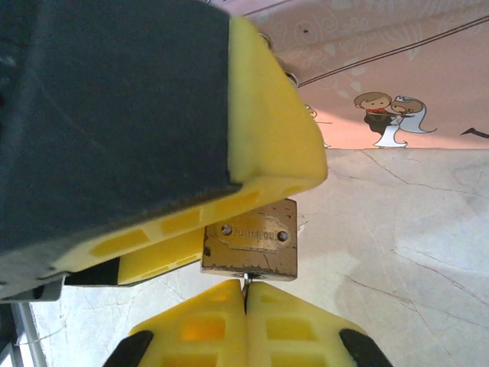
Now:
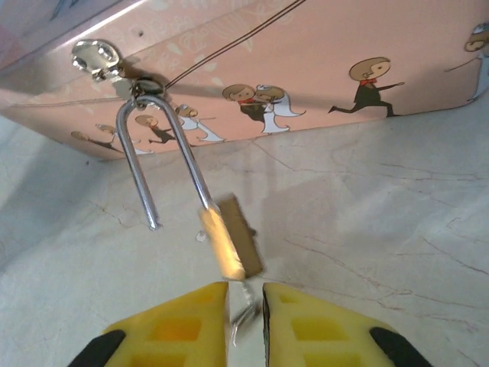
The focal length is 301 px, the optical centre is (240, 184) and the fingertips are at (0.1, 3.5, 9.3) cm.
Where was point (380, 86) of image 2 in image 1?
out of view
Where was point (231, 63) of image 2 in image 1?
[383, 70]
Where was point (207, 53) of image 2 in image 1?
[362, 57]
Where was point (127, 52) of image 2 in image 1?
[281, 47]
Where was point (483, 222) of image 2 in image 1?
out of view
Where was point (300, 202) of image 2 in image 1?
[413, 216]
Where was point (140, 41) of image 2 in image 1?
[300, 38]
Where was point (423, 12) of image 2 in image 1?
out of view
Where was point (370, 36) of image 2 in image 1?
out of view
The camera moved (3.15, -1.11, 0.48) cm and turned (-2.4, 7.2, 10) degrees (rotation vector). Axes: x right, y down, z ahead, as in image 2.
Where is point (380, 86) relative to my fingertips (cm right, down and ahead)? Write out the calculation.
In image 1: out of view, so can't triangulate
Estimated depth ≈ 10.6 cm
Right of the camera = (x - centre x) · depth / focal length = (380 - 240) · 10.6 / 301 = 4.9 cm
Down from the camera = (y - centre y) · depth / focal length = (86 - 184) · 10.6 / 301 = -3.5 cm
Offset = (right, down, depth) - fingertips = (4.9, -3.5, 10.6) - (0.1, 3.5, 9.3) = (4.8, -7.0, 1.3) cm
Between the fingers? no
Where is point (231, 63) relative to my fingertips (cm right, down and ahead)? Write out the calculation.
In image 1: (383, 70)
Lens distortion: small
With the camera's turn undone = (383, 70) rotated by (2.4, -7.2, -10) degrees = (319, 42)
Parallax in x = 319 - 231 = 88 px
Pixels from centre = 319 - 240 = 79 px
Depth = (focal length · move right - pixels from centre · move ahead) / parallax = (301 · 3.15 - 79 · 0.48) / 88 = (948.15 - 37.92) / 88 = 910.23 / 88 = 10.3 cm
Right of the camera = (x - centre x) · depth / focal length = (231 - 240) · 10.3 / 301 = -0.3 cm
Down from the camera = (y - centre y) · depth / focal length = (63 - 184) · 10.3 / 301 = -4.1 cm
Offset = (right, down, depth) - fingertips = (-0.3, -4.1, 10.3) - (0.1, 3.5, 9.3) = (-0.4, -7.6, 1.0) cm
Between the fingers? no
